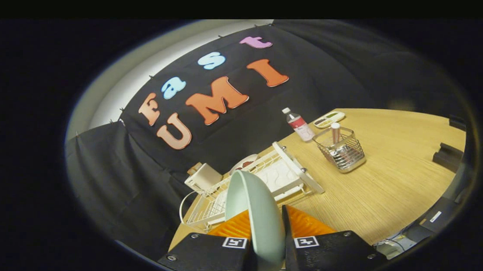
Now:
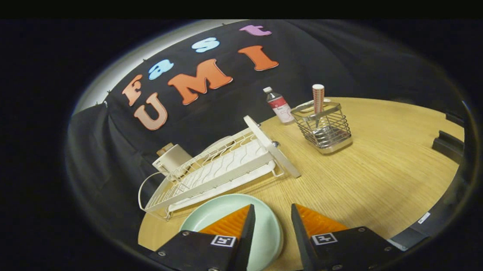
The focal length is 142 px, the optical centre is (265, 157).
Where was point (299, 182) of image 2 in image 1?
[324, 197]
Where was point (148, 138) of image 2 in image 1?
[173, 156]
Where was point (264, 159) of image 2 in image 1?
[296, 182]
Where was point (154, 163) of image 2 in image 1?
[186, 182]
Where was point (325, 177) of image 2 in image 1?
[344, 192]
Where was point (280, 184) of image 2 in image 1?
[308, 199]
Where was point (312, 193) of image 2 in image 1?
[334, 206]
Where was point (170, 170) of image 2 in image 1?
[204, 188]
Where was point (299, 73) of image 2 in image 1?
[309, 86]
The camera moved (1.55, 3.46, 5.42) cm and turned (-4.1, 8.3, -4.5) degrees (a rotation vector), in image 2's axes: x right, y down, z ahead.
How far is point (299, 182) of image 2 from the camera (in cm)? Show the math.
In image 1: (324, 197)
Lens distortion: too large to triangulate
Depth ≈ 23.5 cm
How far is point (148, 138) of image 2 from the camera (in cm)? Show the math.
In image 1: (173, 156)
Lens distortion: too large to triangulate
Depth ≈ 77.7 cm
